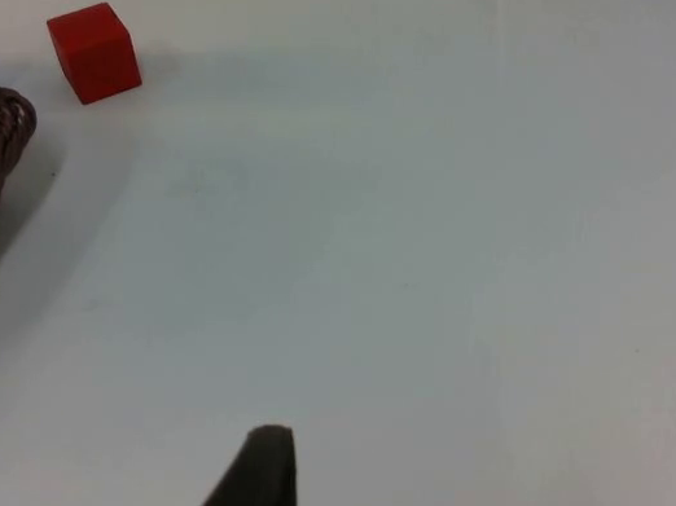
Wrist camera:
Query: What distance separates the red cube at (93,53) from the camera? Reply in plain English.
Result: The red cube at (93,53) sits 58.5 centimetres from the camera.
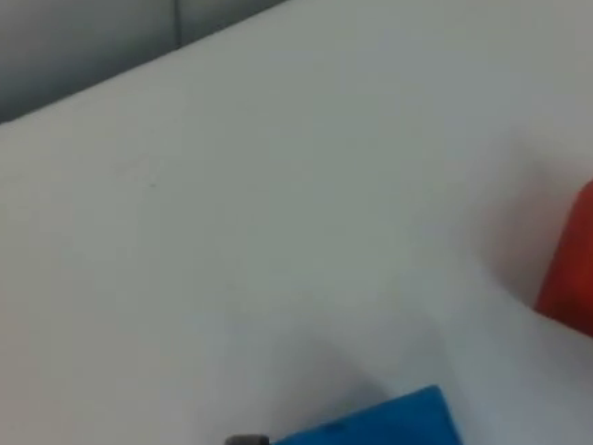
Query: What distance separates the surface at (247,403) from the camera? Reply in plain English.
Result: The surface at (247,403) sits 26.5 centimetres from the camera.
